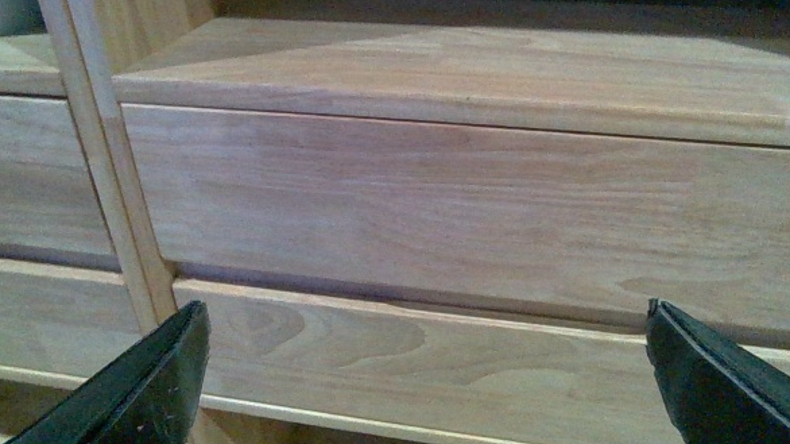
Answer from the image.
Input: Is the shelf board @ <690, 73> rightward of where the gripper currently is? Write 1 for yes and 0 for no.
Output: 1
Input: Approach-axis distance from fingertips to the shelf board @ <690, 73>, please.
Output: Something like 10.7 inches.
